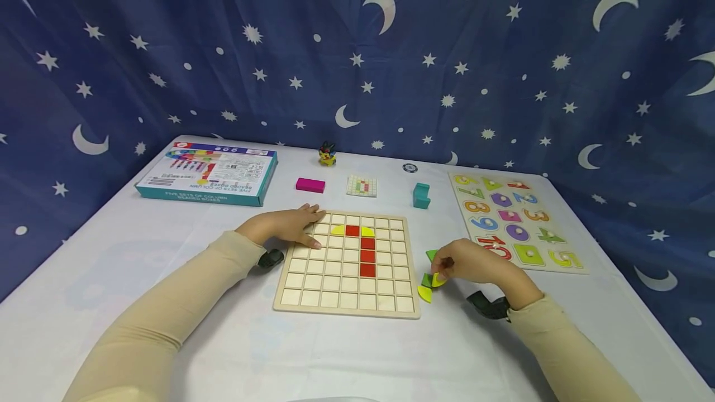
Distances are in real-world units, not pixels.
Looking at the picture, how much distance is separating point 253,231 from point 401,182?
39.1cm

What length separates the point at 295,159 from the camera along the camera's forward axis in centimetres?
67.0

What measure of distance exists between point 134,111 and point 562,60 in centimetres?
90.0

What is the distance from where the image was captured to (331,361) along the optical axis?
0.348 meters

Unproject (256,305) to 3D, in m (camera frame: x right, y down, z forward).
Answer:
(-0.148, 0.170, 0.391)

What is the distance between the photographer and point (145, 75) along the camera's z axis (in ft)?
1.791

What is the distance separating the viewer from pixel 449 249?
402mm

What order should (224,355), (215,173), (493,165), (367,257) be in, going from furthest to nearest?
1. (493,165)
2. (215,173)
3. (367,257)
4. (224,355)

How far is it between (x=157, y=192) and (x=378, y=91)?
1.633ft

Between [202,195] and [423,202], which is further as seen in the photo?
[423,202]

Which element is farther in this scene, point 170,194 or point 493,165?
point 493,165

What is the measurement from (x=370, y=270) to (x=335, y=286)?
67 mm

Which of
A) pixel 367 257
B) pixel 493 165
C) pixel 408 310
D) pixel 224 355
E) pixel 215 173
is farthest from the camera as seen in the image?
pixel 493 165

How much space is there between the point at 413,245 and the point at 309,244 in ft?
0.641

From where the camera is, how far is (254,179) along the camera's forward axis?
0.544 metres

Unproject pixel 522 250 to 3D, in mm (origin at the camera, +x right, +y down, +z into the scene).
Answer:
(329, 108, 531)

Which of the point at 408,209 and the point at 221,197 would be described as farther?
the point at 408,209

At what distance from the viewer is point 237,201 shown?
518mm

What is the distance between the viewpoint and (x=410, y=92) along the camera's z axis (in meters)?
0.595

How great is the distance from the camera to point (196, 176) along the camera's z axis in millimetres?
528

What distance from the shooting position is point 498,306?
369 mm

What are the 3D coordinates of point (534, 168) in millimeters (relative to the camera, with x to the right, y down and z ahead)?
(501, -103, 757)

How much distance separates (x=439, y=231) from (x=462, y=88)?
1.157 ft
